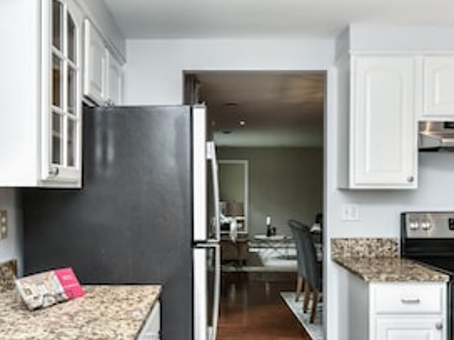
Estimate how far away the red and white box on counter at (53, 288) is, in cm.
195.2
